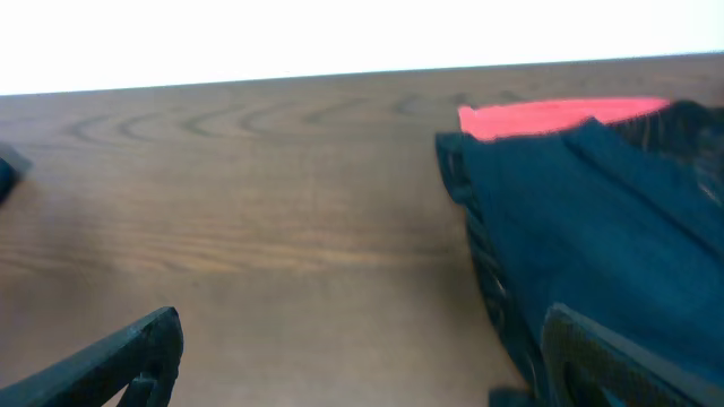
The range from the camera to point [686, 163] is 423 mm.
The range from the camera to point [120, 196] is 508 mm.
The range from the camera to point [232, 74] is 615 mm.
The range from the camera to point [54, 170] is 546 mm.
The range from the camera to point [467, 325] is 376 mm.
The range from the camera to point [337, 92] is 587 mm.
